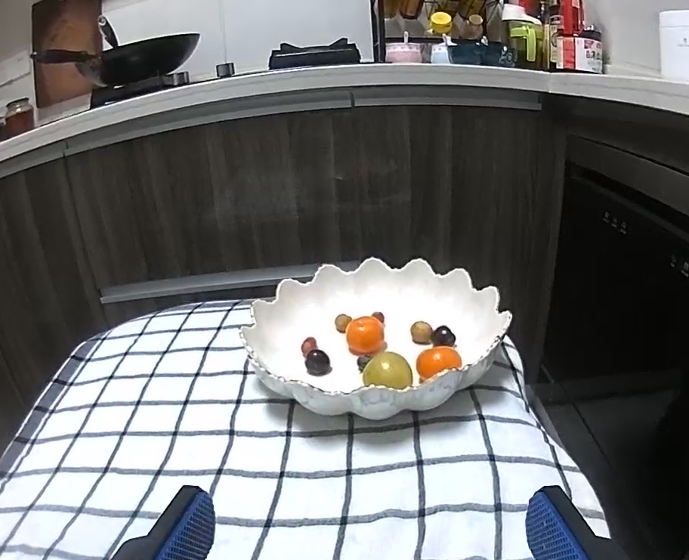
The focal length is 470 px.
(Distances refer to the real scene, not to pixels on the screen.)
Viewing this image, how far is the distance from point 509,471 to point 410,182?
635 mm

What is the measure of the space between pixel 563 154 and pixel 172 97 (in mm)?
738

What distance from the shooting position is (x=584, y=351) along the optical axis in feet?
2.589

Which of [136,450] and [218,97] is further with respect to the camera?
[218,97]

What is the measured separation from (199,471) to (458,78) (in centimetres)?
74.5

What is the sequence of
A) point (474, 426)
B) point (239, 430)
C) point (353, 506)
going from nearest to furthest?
point (353, 506), point (474, 426), point (239, 430)

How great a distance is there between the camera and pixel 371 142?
2.772ft

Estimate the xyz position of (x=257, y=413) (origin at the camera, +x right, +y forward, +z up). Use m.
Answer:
(-0.091, 0.458, -0.135)

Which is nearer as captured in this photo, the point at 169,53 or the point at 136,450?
the point at 136,450

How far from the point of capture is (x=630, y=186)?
1.956ft

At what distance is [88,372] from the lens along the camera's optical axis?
1.794 ft

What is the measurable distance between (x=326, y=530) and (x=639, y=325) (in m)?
0.556

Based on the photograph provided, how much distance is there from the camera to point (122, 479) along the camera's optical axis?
0.374m

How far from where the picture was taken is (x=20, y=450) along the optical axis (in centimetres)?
40.6

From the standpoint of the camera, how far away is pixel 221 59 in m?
1.274

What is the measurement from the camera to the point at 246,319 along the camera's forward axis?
64.8 cm

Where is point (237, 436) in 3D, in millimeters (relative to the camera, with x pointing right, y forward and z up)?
(-106, 428, -150)

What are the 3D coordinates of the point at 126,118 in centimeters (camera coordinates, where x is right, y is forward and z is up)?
(-41.1, 78.3, 32.2)

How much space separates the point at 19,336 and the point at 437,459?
1106 millimetres

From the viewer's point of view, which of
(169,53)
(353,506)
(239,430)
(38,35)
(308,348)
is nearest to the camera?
(353,506)

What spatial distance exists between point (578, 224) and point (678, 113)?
1.148 ft

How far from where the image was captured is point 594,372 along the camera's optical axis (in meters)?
0.750

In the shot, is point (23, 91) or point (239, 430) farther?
point (23, 91)
